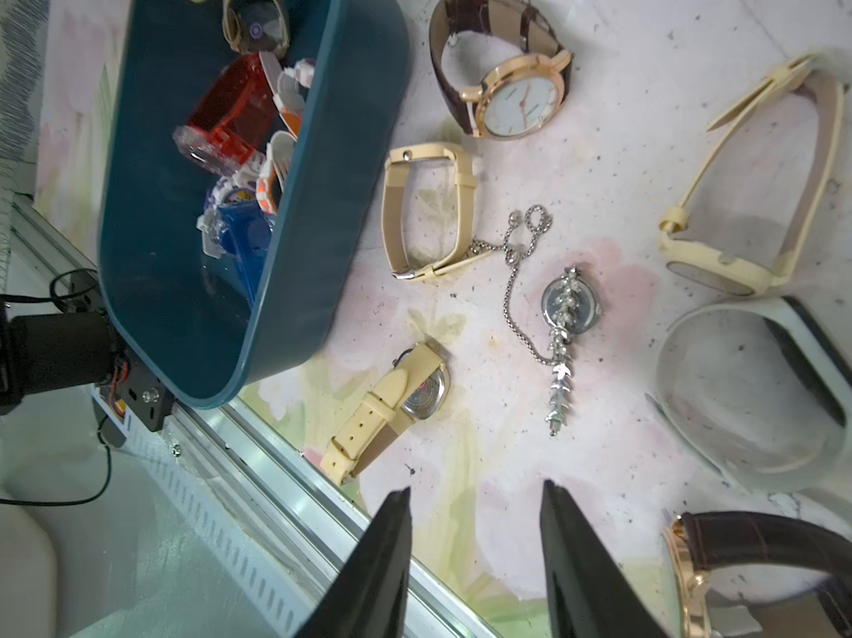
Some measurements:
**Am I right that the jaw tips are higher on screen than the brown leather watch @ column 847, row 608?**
Yes.

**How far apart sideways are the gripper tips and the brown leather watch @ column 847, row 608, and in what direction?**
Right: 127 mm.

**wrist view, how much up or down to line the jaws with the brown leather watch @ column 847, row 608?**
Down: 58 mm.

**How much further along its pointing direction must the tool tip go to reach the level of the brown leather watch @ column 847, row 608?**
8 mm.

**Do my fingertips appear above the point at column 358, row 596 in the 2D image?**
Yes.

